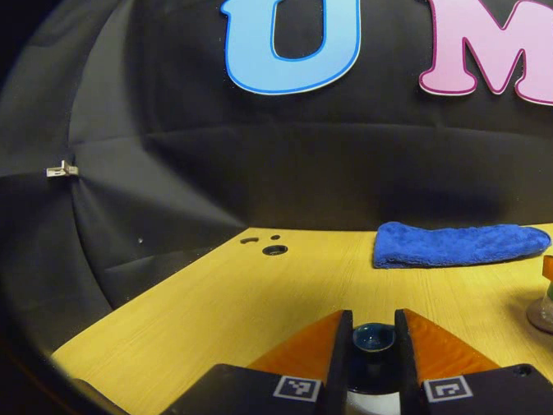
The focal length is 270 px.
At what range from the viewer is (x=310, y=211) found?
0.582 m

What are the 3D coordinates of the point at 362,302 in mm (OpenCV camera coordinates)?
(107, 149, 317)

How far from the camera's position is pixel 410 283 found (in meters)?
0.336

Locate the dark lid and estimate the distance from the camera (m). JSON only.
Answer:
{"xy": [373, 339], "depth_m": 0.115}

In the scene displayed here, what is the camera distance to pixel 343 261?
1.498 feet

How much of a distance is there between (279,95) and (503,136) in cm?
44.5

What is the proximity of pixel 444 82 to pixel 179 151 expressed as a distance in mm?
612

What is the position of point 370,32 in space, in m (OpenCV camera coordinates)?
(0.140, -0.366, 0.355)

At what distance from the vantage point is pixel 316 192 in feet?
1.796

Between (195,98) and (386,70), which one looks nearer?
(386,70)

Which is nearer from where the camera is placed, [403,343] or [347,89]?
[403,343]

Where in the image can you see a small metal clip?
[57, 171]

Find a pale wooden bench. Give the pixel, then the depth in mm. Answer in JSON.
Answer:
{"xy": [236, 302], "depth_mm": 362}

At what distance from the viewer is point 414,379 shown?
0.066 meters

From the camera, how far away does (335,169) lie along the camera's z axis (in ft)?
1.642

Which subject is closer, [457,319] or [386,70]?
[457,319]

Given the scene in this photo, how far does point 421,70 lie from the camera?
347mm

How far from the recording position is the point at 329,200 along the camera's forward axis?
54.4 centimetres

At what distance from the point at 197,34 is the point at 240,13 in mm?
120

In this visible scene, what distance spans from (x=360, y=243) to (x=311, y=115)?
31.6cm
